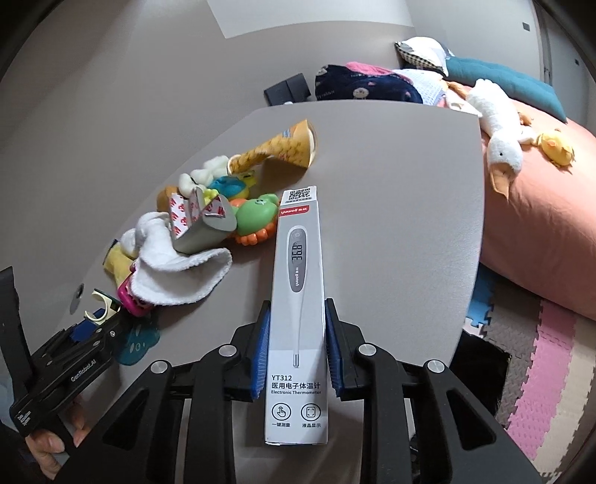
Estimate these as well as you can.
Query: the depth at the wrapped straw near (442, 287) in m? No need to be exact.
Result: The camera can't see the wrapped straw from here.
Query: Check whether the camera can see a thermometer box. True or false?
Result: True
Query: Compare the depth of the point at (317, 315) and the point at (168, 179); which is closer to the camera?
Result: That's the point at (317, 315).
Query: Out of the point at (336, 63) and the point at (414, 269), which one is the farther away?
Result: The point at (336, 63) is more distant.
